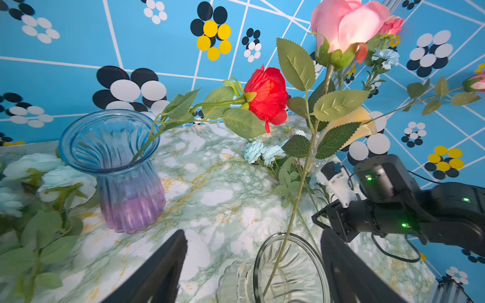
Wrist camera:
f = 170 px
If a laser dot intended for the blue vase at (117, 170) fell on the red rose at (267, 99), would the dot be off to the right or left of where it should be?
right
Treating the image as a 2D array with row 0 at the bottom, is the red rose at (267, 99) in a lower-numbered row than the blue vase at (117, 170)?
no
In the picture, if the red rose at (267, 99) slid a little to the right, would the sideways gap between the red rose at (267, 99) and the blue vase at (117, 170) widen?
yes
